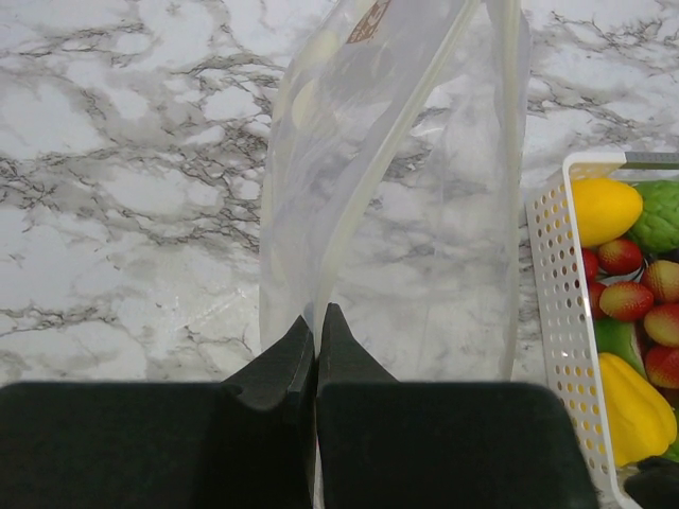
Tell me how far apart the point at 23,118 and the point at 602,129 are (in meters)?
0.62

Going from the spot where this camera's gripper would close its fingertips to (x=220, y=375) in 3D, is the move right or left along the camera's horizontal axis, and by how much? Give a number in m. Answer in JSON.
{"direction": "left", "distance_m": 0.105}

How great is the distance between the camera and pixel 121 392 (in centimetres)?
3.3

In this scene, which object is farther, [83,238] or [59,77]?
[59,77]

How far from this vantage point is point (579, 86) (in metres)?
0.49

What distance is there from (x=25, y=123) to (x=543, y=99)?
1.828 feet

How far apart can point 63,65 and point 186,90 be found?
0.13 meters

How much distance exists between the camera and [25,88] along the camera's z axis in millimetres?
416

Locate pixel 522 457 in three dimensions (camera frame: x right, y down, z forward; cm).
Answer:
(1.3, 1.4, 2.9)

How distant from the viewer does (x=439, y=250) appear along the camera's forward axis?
1.432 feet

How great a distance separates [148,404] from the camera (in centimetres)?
3.2

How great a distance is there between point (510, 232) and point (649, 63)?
300 millimetres

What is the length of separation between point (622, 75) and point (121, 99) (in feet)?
1.90

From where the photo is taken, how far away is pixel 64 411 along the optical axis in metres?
0.03

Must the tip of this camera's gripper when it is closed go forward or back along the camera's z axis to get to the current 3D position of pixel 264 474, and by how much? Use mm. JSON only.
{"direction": "back", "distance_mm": 95}

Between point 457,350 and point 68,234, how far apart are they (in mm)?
391

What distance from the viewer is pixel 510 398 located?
1.27 inches

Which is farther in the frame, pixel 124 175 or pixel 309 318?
pixel 124 175

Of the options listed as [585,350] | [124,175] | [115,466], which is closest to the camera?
[115,466]

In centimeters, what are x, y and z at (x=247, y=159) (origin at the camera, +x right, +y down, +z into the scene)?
(-9.8, -10.3, 42.5)

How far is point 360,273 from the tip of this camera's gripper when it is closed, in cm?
27.1

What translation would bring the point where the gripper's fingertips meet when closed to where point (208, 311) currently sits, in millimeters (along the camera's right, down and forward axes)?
(-119, 29, 240)

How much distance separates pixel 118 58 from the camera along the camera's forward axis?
1.426 feet

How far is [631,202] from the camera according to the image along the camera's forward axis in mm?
370

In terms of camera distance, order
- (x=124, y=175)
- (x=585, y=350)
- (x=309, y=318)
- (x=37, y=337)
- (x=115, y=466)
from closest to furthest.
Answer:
(x=115, y=466), (x=309, y=318), (x=585, y=350), (x=37, y=337), (x=124, y=175)

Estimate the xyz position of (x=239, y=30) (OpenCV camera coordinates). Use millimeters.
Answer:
(-115, -255, 458)

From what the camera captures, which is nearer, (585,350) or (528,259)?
(585,350)
